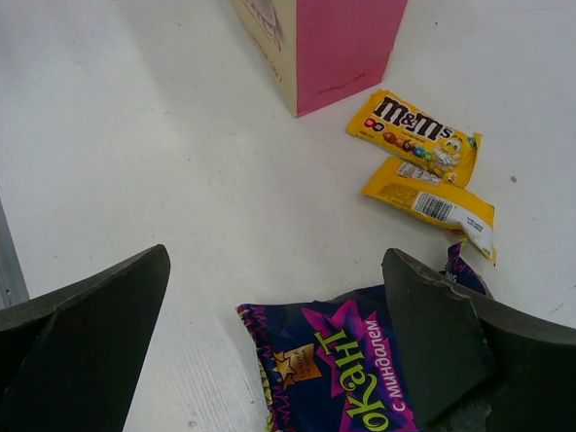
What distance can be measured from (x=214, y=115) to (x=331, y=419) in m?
0.322

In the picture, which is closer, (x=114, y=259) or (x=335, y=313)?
(x=335, y=313)

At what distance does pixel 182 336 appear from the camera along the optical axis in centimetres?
35.3

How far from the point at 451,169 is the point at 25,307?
1.167ft

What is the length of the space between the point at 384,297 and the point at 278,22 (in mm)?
254

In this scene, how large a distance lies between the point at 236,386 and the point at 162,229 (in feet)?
0.554

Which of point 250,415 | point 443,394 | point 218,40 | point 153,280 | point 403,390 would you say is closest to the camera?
point 443,394

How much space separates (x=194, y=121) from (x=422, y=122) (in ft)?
0.803

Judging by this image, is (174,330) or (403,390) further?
(174,330)

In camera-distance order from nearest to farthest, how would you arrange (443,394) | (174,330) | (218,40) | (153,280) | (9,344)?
(9,344) < (443,394) < (153,280) < (174,330) < (218,40)

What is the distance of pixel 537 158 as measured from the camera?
0.384 metres

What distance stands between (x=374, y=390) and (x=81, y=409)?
0.227 metres

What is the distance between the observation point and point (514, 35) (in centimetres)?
43.3

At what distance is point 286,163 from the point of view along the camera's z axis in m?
0.402

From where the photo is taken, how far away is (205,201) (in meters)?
0.394

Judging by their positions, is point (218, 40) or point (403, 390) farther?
point (218, 40)

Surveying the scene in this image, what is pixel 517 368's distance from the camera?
2.50 inches

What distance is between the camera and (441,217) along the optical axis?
1.094ft

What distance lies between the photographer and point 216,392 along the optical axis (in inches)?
13.23

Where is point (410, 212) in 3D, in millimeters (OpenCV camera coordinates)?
(111, -3, 346)

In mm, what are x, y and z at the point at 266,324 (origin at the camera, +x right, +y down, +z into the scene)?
(-18, 88, 309)

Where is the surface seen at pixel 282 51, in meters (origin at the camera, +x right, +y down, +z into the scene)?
(-0.005, -0.156, 0.359)

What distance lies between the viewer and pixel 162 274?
0.471 feet
